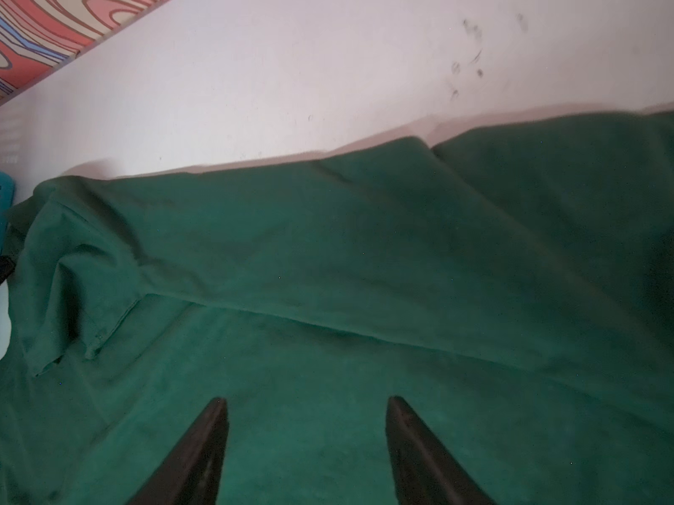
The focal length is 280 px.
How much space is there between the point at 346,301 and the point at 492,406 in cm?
9.4

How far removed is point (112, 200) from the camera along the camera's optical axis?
0.250m

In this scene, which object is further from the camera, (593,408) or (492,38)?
(492,38)

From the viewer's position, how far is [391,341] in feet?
0.585

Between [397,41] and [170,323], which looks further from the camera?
[170,323]

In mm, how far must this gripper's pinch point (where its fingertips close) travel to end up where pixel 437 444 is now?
43

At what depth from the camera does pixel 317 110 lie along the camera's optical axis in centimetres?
21.9

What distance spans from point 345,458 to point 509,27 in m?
0.270

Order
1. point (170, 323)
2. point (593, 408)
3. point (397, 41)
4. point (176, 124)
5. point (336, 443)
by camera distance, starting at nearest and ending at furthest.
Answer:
point (593, 408)
point (336, 443)
point (397, 41)
point (170, 323)
point (176, 124)

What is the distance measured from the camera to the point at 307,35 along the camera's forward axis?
230 mm

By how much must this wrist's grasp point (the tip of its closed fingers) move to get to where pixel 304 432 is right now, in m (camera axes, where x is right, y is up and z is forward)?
(-0.009, -0.061, 0.093)

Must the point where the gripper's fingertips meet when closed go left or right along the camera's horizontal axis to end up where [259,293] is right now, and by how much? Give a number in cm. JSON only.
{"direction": "left", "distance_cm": 4.6}

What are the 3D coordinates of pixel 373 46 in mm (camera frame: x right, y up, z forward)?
(25, 142, 212)

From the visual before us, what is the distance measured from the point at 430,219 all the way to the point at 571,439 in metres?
0.119

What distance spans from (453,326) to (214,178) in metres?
0.205

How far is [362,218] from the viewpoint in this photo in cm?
19.1

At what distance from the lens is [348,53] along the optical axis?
0.713 feet

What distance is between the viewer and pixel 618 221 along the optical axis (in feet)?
0.502

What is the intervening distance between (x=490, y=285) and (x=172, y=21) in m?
0.375

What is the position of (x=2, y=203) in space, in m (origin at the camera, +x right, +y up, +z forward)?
(-0.444, 0.062, 0.322)

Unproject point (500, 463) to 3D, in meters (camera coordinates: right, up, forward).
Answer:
(0.083, -0.102, 0.158)

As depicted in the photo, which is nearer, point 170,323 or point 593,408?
point 593,408

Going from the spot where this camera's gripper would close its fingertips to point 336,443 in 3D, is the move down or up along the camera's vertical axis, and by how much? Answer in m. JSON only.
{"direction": "down", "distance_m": 0.063}

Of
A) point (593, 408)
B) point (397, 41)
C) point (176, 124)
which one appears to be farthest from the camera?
point (176, 124)

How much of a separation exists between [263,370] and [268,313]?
38 mm

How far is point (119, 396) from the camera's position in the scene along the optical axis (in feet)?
0.765

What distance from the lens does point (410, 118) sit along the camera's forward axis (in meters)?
0.198
